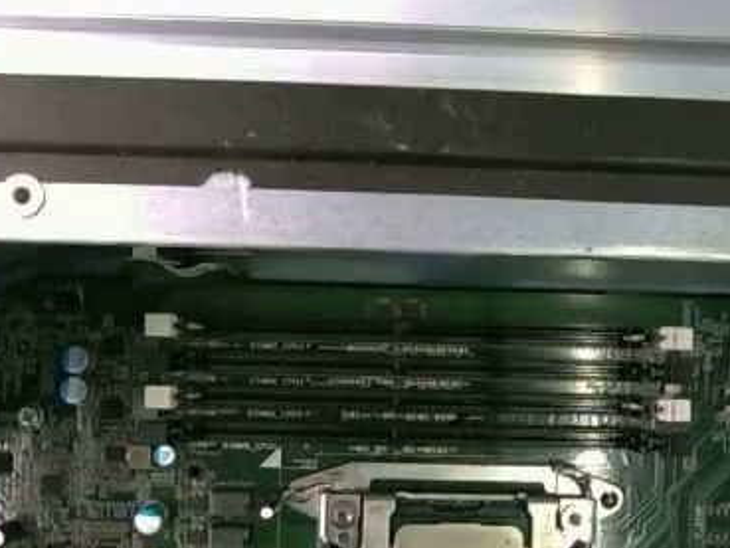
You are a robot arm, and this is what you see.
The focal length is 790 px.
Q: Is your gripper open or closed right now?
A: Can't tell, it's not in view.
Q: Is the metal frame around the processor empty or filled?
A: It is filled, with a flat metallic processor showing inside the frame.
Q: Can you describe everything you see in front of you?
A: I see the inside of a computer, with a green circuit board full of small components. A row of long, dark memory slots with white end clips runs across it, above a metal-framed processor socket. Wide silver and dark metal bars cross the upper part of the view.
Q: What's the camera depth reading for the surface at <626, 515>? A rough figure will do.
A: About 239 millimeters.
